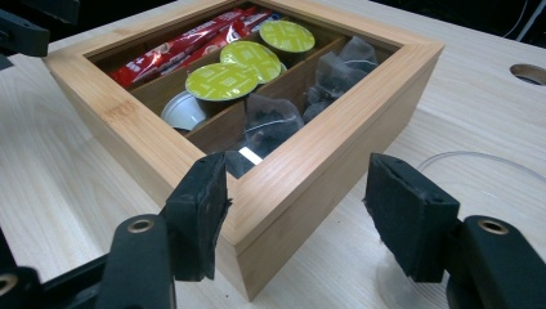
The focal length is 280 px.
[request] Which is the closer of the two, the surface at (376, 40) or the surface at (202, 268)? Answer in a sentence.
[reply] It's the surface at (202, 268).
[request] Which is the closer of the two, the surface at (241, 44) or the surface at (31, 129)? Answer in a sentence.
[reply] It's the surface at (241, 44).
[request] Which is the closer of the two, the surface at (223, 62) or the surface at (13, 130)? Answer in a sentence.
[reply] It's the surface at (223, 62).
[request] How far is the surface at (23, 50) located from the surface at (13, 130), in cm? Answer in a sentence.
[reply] My estimate is 14.1 cm.
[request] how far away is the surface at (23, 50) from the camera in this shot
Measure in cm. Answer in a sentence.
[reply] The camera is 19.6 cm from the surface at (23, 50).
